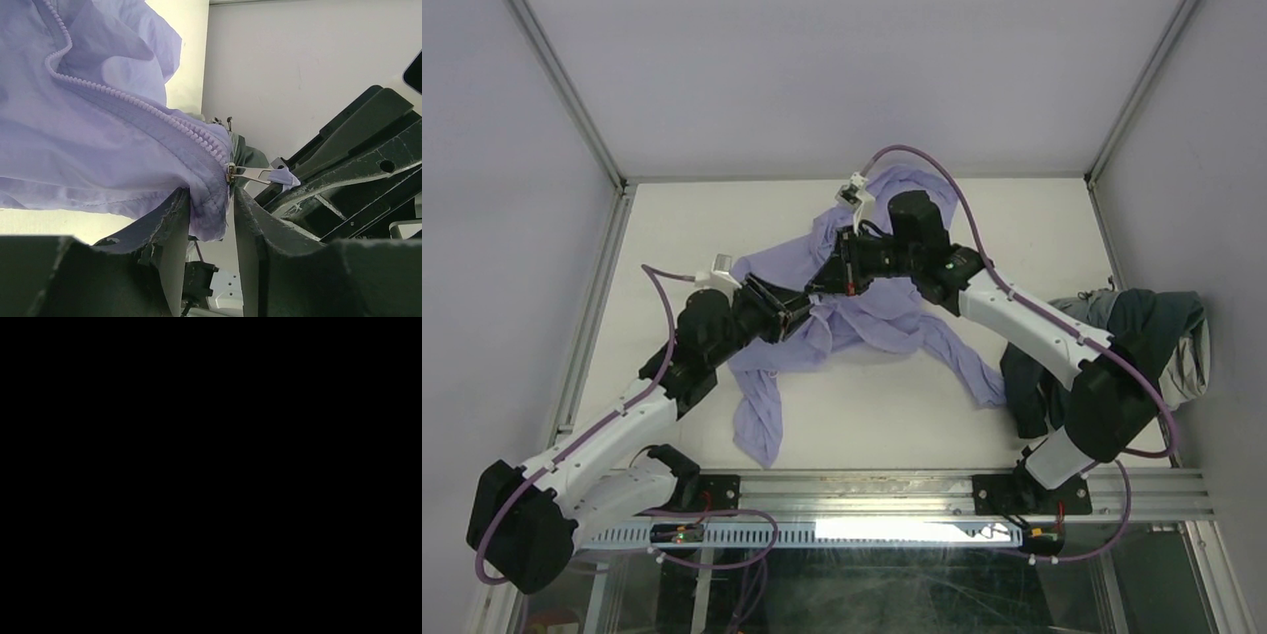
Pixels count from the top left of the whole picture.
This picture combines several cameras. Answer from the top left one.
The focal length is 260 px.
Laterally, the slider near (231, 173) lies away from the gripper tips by 1.0 cm right.
